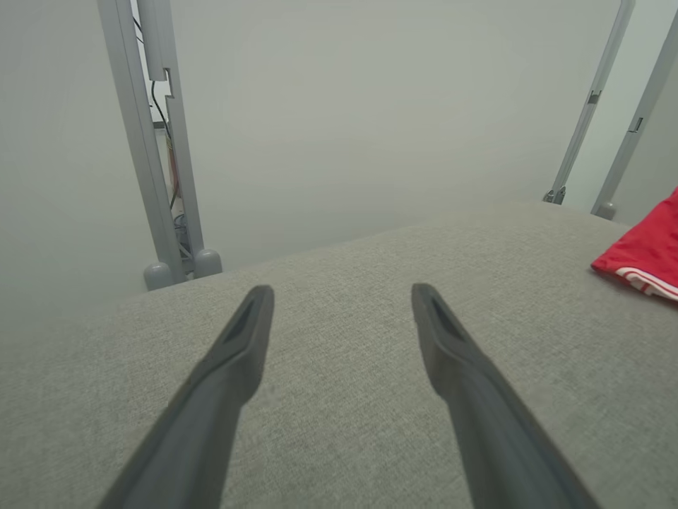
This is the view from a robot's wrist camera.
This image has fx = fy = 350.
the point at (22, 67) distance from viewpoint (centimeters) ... 35.7
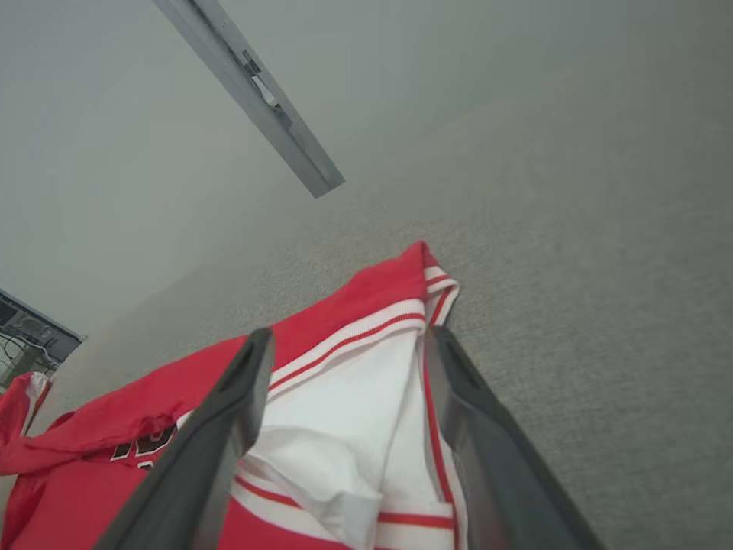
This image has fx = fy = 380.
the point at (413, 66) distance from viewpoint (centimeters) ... 58.5
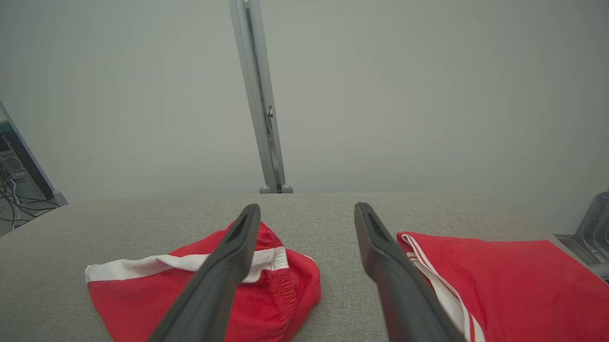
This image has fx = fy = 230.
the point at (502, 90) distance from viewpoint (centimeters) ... 56.2
